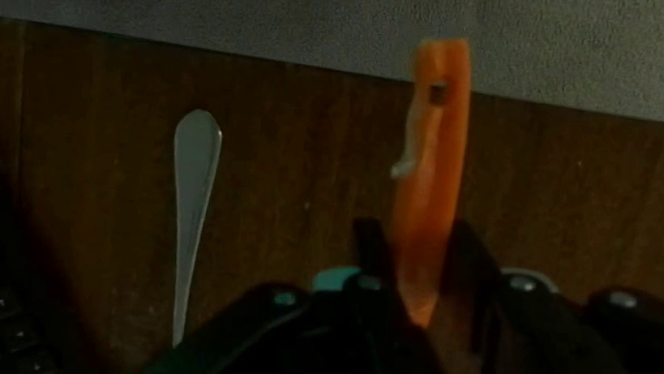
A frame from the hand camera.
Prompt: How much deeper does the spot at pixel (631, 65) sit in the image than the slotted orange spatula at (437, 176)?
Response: Around 92.4 cm.

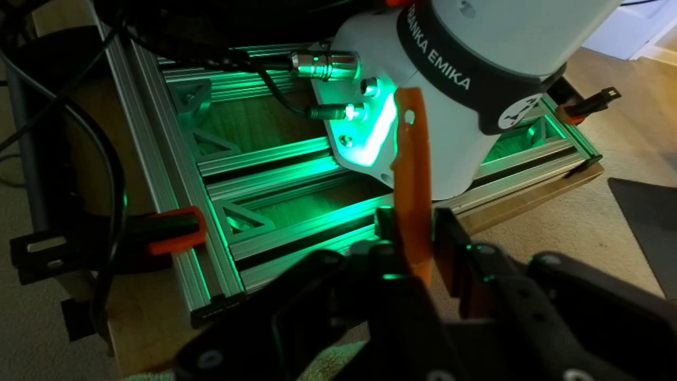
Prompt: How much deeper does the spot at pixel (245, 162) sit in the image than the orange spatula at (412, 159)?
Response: Around 16.6 cm.

